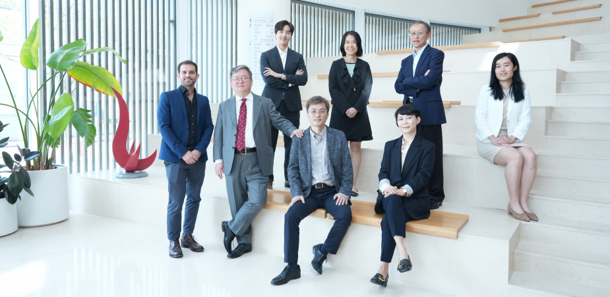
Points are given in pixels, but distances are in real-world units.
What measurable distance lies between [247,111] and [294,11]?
357 centimetres

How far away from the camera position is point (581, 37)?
4895 millimetres

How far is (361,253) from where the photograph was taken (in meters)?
2.78

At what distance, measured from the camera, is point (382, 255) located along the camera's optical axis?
8.29 feet

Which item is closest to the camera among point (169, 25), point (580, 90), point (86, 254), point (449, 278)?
point (449, 278)

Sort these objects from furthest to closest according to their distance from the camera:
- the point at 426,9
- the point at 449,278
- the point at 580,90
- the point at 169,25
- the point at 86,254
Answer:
1. the point at 426,9
2. the point at 169,25
3. the point at 580,90
4. the point at 86,254
5. the point at 449,278

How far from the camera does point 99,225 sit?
3812 millimetres

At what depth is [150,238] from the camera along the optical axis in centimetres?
345

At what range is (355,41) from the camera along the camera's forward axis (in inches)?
129

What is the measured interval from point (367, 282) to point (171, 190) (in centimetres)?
144

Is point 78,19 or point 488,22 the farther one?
point 488,22

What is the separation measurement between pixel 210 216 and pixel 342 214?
3.99 ft

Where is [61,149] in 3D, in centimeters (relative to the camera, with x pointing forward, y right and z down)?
(443, -238, 1)

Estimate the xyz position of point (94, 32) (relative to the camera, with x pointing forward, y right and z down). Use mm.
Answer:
(4562, -2119, -1173)

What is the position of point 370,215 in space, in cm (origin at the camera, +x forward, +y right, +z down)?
(275, 40, 41)

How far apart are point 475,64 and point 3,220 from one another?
464cm

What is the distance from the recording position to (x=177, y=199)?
309 cm

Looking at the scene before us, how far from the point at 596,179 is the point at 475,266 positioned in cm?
123

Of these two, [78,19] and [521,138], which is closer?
[521,138]

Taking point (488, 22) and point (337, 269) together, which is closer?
point (337, 269)

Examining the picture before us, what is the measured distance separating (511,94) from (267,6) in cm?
256

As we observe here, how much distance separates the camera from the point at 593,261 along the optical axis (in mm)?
2443

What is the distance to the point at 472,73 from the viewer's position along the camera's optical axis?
4.41m
